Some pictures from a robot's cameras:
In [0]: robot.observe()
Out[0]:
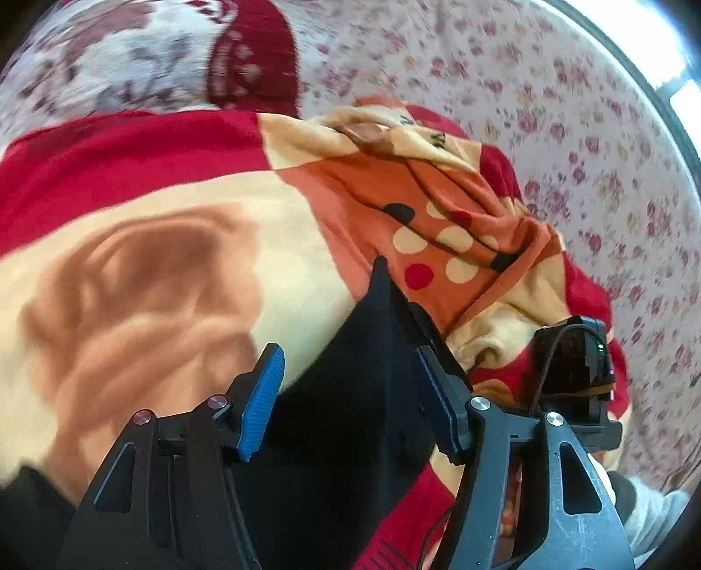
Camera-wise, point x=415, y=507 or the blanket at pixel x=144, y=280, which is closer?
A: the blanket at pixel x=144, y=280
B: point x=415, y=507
A
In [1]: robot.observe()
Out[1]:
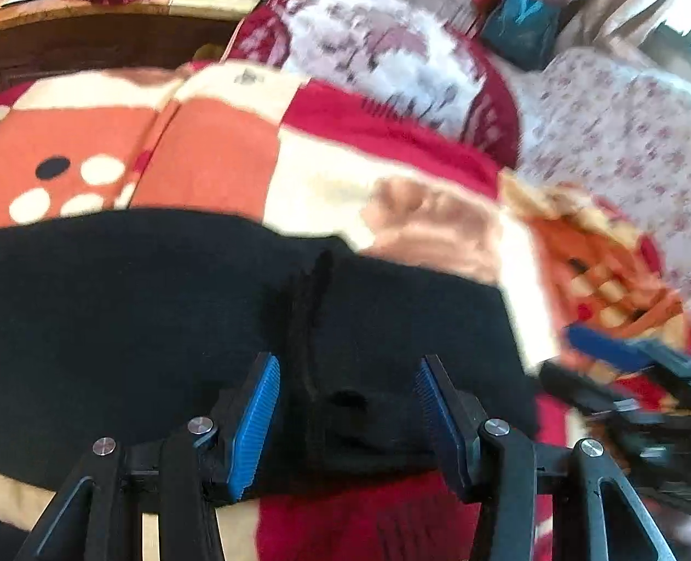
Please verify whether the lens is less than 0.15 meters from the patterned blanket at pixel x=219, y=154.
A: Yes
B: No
B
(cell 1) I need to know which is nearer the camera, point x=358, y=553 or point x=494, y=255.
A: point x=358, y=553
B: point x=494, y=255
A
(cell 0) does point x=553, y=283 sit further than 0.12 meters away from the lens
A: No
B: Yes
B
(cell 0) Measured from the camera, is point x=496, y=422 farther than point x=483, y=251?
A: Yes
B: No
B
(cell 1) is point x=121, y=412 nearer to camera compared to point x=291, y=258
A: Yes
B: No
A
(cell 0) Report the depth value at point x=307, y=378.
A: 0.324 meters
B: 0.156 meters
B
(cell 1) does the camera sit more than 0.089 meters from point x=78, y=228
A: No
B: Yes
B
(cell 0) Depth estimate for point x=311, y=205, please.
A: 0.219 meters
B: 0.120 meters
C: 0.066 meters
A
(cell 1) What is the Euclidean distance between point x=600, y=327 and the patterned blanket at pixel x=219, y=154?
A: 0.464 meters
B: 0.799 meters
A
